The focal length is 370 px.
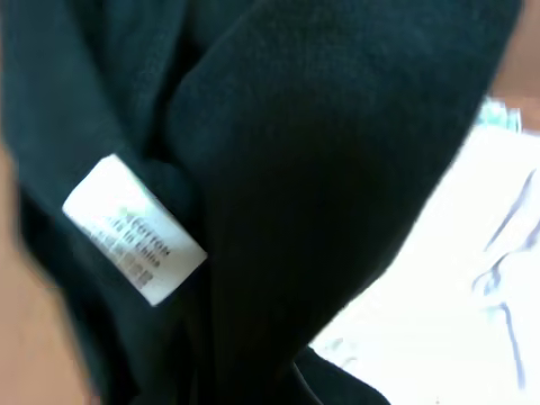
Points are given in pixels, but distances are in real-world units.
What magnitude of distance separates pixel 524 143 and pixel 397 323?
0.15 meters

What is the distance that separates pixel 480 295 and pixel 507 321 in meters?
0.02

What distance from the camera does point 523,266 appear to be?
25.1 cm

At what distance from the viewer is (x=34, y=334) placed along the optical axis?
0.925 ft

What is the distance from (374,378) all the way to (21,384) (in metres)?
0.27

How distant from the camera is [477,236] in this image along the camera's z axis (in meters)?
0.26

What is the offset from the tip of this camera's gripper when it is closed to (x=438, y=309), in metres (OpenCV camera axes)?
(0.123, 0.039, 0.162)

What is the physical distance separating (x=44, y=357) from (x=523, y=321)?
35.4cm

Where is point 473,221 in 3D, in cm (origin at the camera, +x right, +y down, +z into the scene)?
(13.9, 1.3, 26.5)

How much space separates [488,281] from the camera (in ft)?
0.83

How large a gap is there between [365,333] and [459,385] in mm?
63

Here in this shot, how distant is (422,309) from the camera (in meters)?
0.26

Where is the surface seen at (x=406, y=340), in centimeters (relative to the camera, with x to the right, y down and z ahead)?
(9.2, 9.4, 25.7)

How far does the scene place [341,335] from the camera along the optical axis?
0.27 m

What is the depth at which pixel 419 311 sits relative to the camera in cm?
25.9

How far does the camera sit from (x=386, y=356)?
0.847 ft

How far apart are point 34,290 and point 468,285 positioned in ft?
1.08

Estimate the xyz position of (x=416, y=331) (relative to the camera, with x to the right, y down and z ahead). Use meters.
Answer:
(0.099, 0.087, 0.257)

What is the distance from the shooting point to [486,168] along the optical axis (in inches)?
10.66
